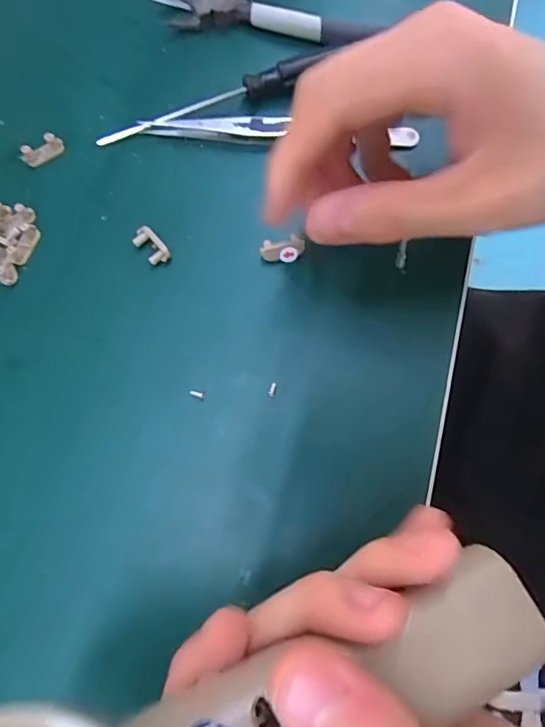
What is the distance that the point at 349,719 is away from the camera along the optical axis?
101 millimetres

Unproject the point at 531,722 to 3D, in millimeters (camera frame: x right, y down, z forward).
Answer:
(146, 203, 280)

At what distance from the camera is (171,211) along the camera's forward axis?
23.5 centimetres

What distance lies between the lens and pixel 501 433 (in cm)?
33.7

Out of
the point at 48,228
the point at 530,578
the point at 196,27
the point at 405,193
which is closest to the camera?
the point at 405,193

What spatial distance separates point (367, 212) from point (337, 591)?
0.392 ft

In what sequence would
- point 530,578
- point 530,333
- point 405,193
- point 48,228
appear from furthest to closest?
point 530,333
point 530,578
point 48,228
point 405,193

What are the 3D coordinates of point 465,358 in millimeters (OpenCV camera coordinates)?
(134, -3, 345)

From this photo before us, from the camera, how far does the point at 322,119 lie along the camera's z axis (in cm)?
15.4

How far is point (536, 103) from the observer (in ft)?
0.500

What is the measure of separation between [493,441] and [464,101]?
248mm

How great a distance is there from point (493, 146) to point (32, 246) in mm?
192

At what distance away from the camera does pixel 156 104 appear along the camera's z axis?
0.248m

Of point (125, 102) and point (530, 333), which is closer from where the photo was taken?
point (125, 102)

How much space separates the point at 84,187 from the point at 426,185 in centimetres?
15.9

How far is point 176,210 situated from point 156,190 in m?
0.014

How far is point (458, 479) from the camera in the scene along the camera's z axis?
33.6cm

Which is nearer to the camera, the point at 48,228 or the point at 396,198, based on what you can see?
the point at 396,198

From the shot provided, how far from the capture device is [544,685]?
0.283 metres

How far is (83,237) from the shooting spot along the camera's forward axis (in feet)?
0.753

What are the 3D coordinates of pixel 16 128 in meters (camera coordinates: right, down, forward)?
(-0.126, -0.116, 0.244)

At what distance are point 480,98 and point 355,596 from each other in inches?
5.72

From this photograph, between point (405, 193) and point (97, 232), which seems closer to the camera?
point (405, 193)
